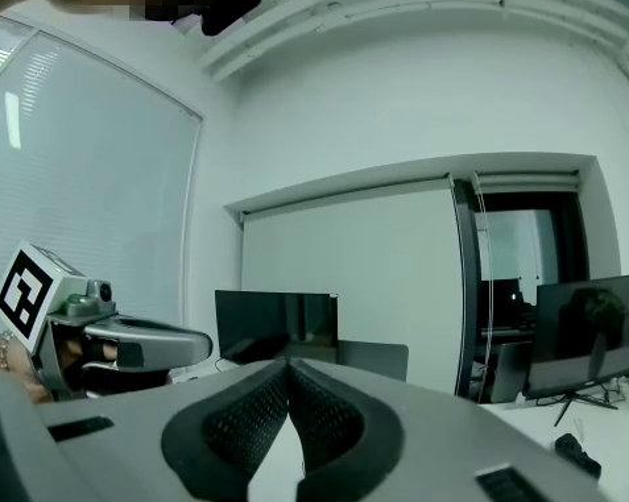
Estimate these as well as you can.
(1) Out of point (235, 177) and point (121, 294), which one is the farther away? Reply in plain English.
Solution: I'd go with point (235, 177).
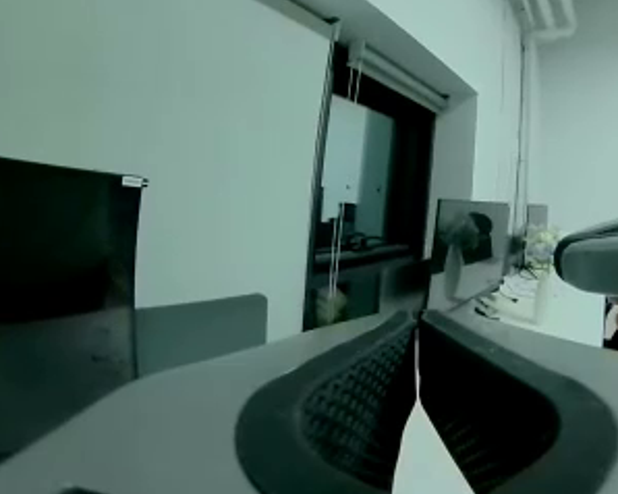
(2) Out of point (131, 231) and point (395, 248), which one is the farther away? Reply in plain English.
Solution: I'd go with point (395, 248).
